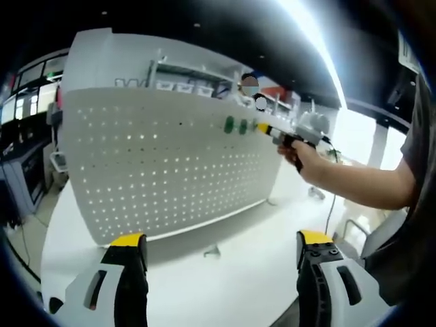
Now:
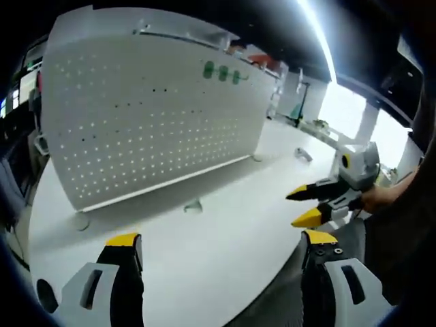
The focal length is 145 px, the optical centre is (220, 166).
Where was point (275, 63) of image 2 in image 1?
[287, 94]
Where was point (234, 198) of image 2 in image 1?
[249, 244]
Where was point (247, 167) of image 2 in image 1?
[263, 211]
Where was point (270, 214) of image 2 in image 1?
[283, 258]
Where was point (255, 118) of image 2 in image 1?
[270, 163]
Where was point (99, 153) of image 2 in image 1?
[121, 200]
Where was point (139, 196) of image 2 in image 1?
[158, 239]
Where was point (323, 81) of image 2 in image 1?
[333, 108]
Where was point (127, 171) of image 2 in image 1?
[147, 217]
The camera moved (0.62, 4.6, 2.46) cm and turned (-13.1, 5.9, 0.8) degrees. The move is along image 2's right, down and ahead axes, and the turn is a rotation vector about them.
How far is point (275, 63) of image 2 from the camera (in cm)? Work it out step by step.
Match in image 1: (287, 94)
Lens distortion: too large to triangulate
Depth by eye ≈ 372.0 cm
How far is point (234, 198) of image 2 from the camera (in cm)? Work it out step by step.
Match in image 1: (249, 244)
Lens distortion: too large to triangulate
Depth by eye ≈ 40.7 cm
